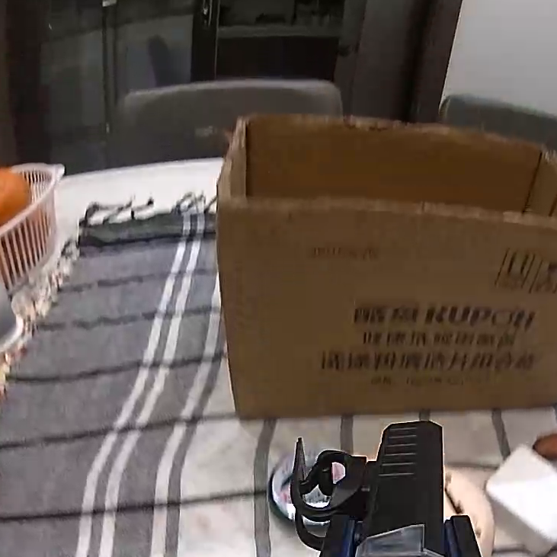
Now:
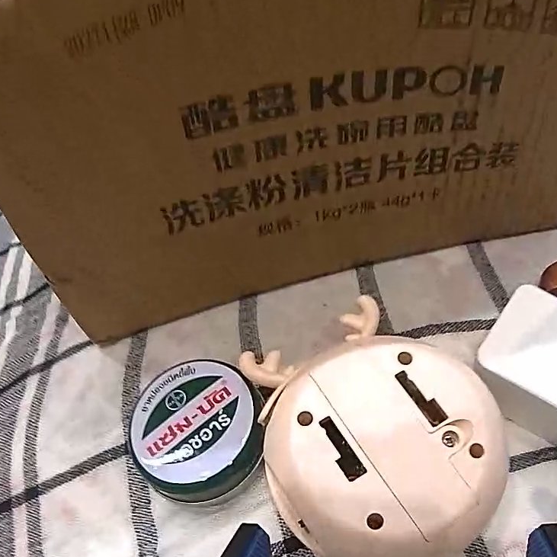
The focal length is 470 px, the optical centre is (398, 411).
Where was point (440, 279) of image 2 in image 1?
[471, 431]
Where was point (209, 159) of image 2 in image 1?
[360, 336]
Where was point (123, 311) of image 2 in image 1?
[268, 403]
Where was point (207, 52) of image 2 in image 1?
[381, 281]
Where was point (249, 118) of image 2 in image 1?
[390, 319]
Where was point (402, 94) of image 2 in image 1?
[475, 321]
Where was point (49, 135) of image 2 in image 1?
[277, 293]
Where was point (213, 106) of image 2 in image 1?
[374, 309]
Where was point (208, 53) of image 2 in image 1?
[381, 281]
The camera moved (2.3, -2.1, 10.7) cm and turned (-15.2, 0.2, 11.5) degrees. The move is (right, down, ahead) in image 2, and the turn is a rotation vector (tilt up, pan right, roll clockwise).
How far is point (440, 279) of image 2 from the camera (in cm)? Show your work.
Same point in image 1: (471, 431)
Lens distortion: small
With the camera's turn undone = (471, 431) rotated by (15.2, -0.2, -11.5) degrees = (461, 290)
Shift in x = 461 − 440 = 21 px
Pixels from centre = 461 − 398 = 63 px
Depth = (focal length × move right − pixels from centre × move ahead) ÷ shift = (470 × 2.3 − 63 × 10.7) ÷ 21 = (1081 − 674.1) ÷ 21 = 406.9 ÷ 21 = 19.4 cm
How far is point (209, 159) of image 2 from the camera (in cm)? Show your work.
Same point in image 1: (360, 336)
Lens distortion: too large to triangulate
Depth by eye ≈ 12.0 cm
